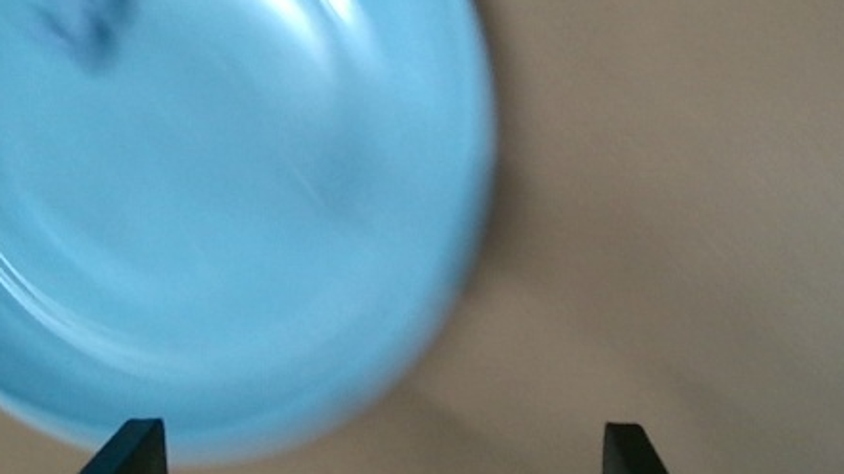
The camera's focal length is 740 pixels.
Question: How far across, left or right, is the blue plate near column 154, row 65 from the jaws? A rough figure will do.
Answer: 3 inches to the left

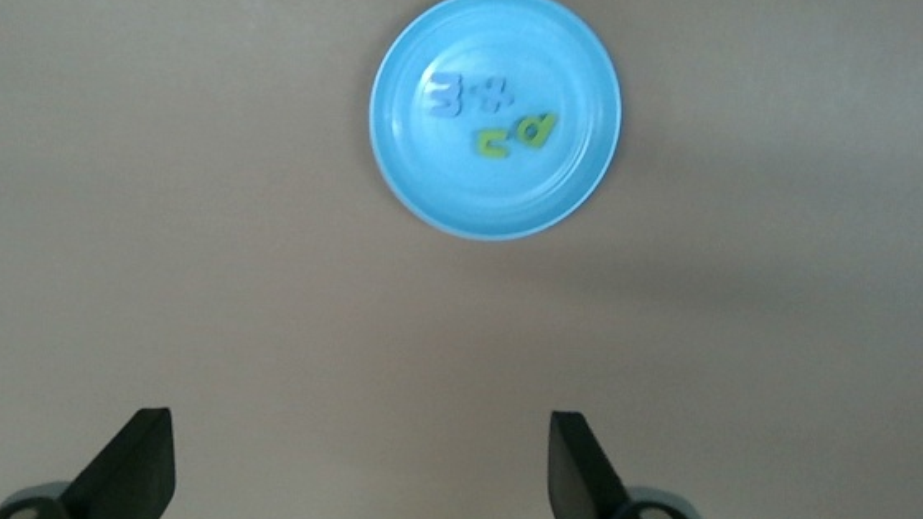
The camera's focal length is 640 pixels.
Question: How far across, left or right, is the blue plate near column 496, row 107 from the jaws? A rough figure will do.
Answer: 4 inches to the right

